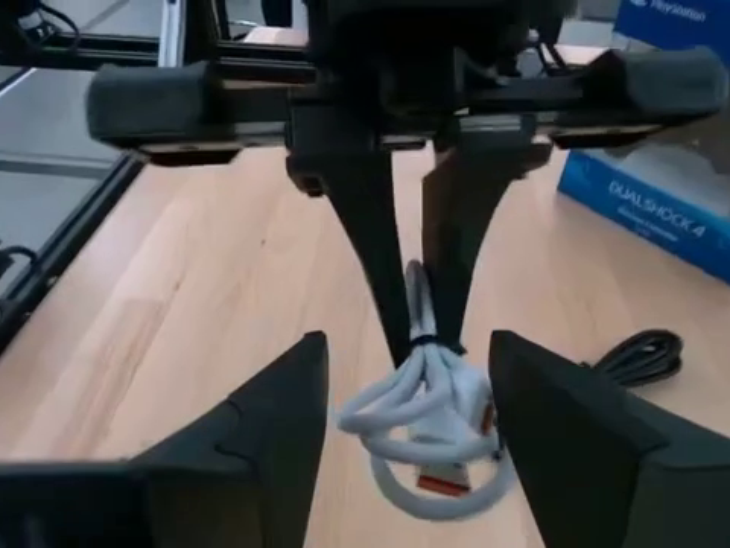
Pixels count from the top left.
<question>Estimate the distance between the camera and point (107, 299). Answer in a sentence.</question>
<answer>That's 0.352 metres.</answer>
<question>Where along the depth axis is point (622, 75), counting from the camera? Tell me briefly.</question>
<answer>Somewhere near 0.149 metres.</answer>
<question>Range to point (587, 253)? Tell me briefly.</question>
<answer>Roughly 0.391 metres from the viewpoint.</answer>
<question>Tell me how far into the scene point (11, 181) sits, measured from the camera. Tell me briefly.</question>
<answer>Around 1.912 metres.</answer>
